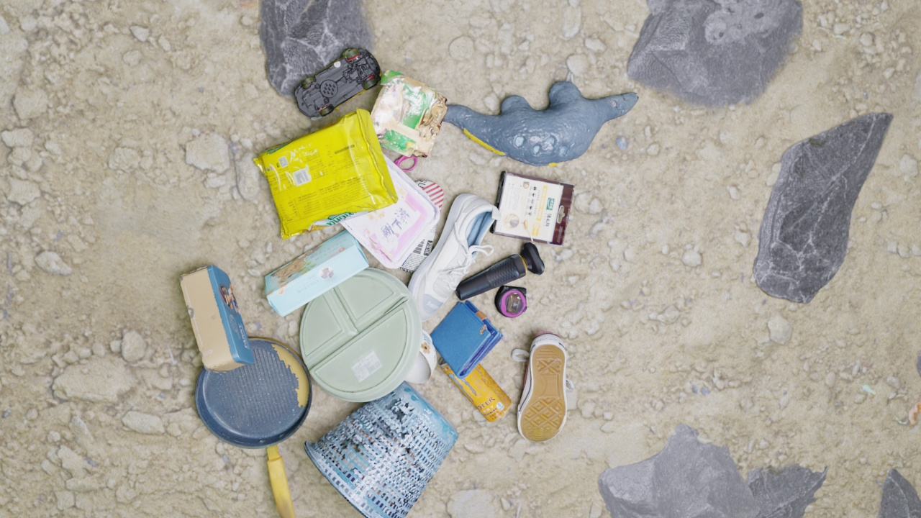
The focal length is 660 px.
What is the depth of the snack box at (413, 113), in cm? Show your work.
Opposite edges: (419, 81), (392, 151)
True size ≈ 12.4 cm
Size in pixels = sqrt((419 - 392)^2 + (151 - 81)^2) = 75 px
Depth = focal length * true size / size in pixels = 660 * 12.4 / 75 = 109.1 cm
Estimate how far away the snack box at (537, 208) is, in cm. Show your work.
Opposite edges: (496, 201), (569, 216)
True size ≈ 13.2 cm
Size in pixels = sqrt((569 - 496)^2 + (216 - 201)^2) = 75 px
Depth = focal length * true size / size in pixels = 660 * 13.2 / 75 = 116.2 cm
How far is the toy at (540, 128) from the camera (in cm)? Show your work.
Opposite edges: (463, 132), (637, 95)
True size ≈ 30.9 cm
Size in pixels = sqrt((637 - 463)^2 + (132 - 95)^2) = 178 px
Depth = focal length * true size / size in pixels = 660 * 30.9 / 178 = 114.6 cm
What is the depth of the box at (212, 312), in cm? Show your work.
Opposite edges: (201, 267), (232, 369)
True size ≈ 17.6 cm
Size in pixels = sqrt((232 - 201)^2 + (369 - 267)^2) = 107 px
Depth = focal length * true size / size in pixels = 660 * 17.6 / 107 = 108.6 cm
